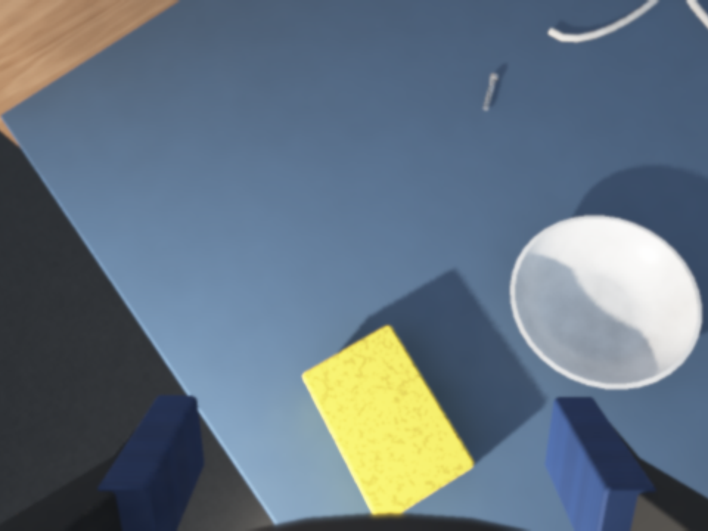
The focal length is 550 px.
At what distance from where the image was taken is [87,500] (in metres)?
0.095

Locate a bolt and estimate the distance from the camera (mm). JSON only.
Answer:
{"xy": [490, 90], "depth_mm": 500}

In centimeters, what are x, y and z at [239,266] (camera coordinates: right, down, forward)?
(-9.7, 0.1, 46.9)

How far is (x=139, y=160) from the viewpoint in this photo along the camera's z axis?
526 millimetres

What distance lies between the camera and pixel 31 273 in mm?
1466

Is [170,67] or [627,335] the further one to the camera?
[170,67]

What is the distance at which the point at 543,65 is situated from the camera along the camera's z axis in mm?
511

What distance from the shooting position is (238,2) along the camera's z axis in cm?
59.3

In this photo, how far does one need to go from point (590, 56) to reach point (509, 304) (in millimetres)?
262

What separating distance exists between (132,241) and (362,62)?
27.5cm

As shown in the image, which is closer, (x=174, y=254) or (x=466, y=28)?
(x=174, y=254)

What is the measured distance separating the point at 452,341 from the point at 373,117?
0.737ft

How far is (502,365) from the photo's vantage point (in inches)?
16.07

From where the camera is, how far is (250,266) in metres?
0.467

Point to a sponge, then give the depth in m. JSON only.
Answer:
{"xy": [387, 422], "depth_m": 0.370}

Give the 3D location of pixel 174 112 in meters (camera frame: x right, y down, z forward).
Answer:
(-0.175, -0.150, 0.544)

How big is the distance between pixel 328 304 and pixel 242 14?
34.3 centimetres

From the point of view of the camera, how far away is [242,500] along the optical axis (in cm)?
117.7

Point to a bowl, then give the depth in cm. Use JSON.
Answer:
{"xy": [605, 303], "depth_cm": 41.2}
